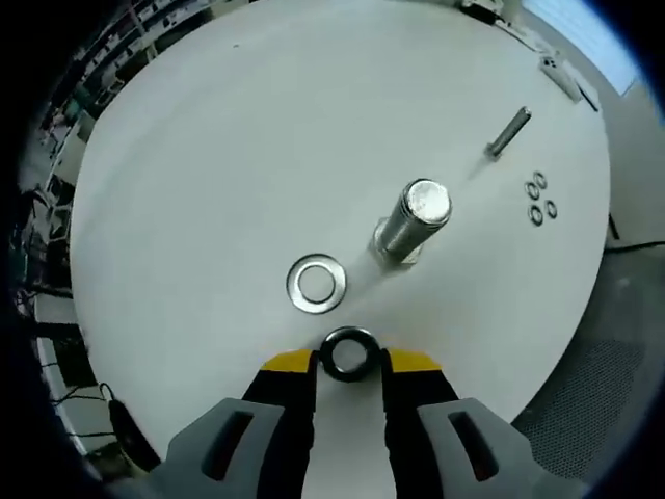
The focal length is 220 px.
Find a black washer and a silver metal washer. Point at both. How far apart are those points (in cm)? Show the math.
Black washer: pixel (354, 333), depth ~ 12.6 cm
Silver metal washer: pixel (324, 262), depth ~ 13.5 cm
Difference across the image ~ 4.6 cm
Depth difference = 13.5 - 12.6 = 0.9 cm
Distance = sqrt(difference across the image**2 + depth difference**2) = sqrt(4.6**2 + 0.9**2) = 4.7 cm
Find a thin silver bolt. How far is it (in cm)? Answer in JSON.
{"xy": [493, 150], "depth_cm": 14.3}
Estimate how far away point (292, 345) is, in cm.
12.6
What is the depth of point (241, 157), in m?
0.152
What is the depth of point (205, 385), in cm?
12.0
